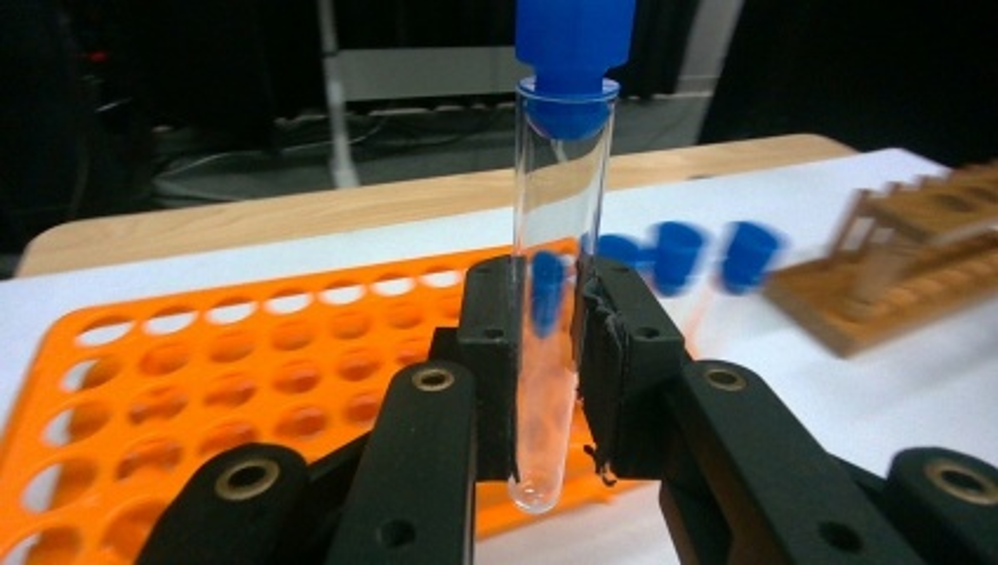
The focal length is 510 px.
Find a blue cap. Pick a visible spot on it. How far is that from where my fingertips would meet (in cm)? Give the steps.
Where the fingertips would meet: at (542, 317), depth ≈ 11.4 cm
Blue cap: at (754, 246), depth ≈ 15.0 cm
Ahead = object depth − fingertip depth = 15.0 − 11.4 = 3.6 cm
Right of the fingertips ≈ 6.5 cm
Down from the fingertips ≈ -1.8 cm
Total distance = √(ahead² + right² + down²) = √(3.6² + 6.5² + (-1.8)²) = 7.6 cm
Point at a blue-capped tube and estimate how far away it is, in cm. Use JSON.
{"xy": [573, 43], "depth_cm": 5.7}
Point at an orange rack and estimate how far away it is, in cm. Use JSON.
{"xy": [175, 377], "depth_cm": 18.4}
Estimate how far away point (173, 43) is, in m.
1.482
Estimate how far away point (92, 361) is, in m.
0.193
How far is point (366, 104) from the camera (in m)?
2.085
